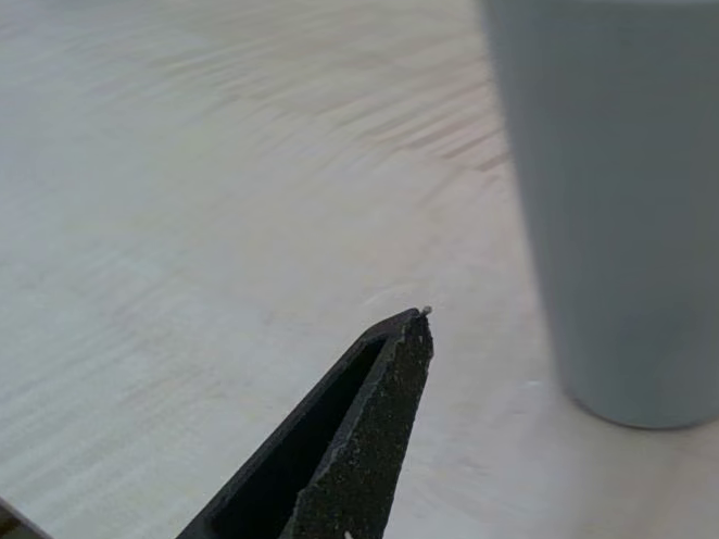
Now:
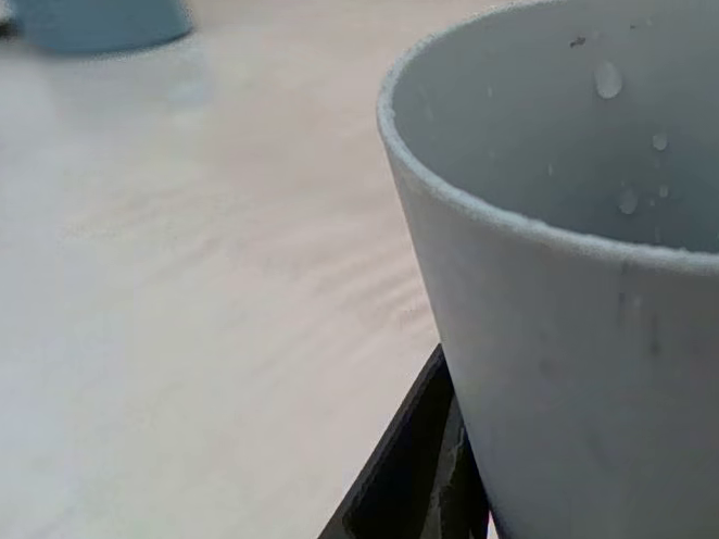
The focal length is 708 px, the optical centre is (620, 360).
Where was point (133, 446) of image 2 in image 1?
[201, 236]
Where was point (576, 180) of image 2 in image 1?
out of view
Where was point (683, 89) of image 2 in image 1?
out of view
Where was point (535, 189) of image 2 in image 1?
out of view
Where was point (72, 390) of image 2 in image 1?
[138, 201]
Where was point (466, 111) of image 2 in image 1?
out of view
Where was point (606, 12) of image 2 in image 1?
out of view
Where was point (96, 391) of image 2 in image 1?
[158, 202]
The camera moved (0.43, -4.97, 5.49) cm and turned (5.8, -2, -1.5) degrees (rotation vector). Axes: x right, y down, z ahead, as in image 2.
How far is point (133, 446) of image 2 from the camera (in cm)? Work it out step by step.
Same point in image 1: (201, 236)
Lens distortion: small
Without the rotation = (201, 236) rotated by (-5.8, 2, 1.5) degrees = (241, 300)
Parallax in y = 300 - 446 = -146 px
Pixels from centre = 300 - 360 = -60 px
Depth = (focal length × move down - pixels from centre × move ahead) / parallax = (708 × (-4.97) - (-60) × 5.49) / (-146) = (-3518.76 - (-329.4)) / (-146) = -3189.36 / (-146) = 21.8 cm
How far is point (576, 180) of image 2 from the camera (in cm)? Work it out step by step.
Same point in image 1: out of view, so can't triangulate
Depth ≈ 11.2 cm
